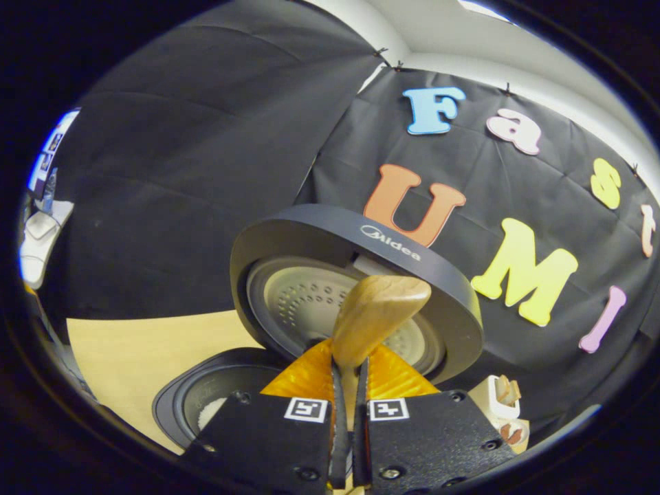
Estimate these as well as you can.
Operator: The point at column 406, row 95 vs the spoon handle seen at column 376, row 313: is the first one nearer the camera? True or false?
Robot: False.
Operator: The point at column 290, row 128 vs the point at column 512, row 227: is the first one nearer the camera? True or false?
Robot: False.
Operator: The point at column 269, row 181 vs the point at column 502, row 218: is the first one nearer the camera? True or false?
Robot: False.
